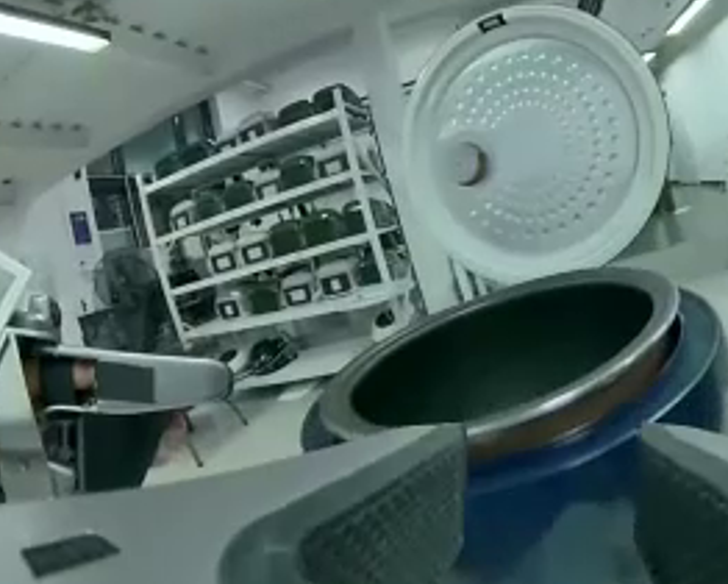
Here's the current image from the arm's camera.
Operator: Distance of point x=229, y=212 from the lens, in metres? A rough figure will do. Digits only.
Robot: 3.5
Operator: what depth is point x=387, y=312 at
Use metres. A rough figure will do. Digits only.
Robot: 3.0
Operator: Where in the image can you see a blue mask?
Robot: no blue mask in view
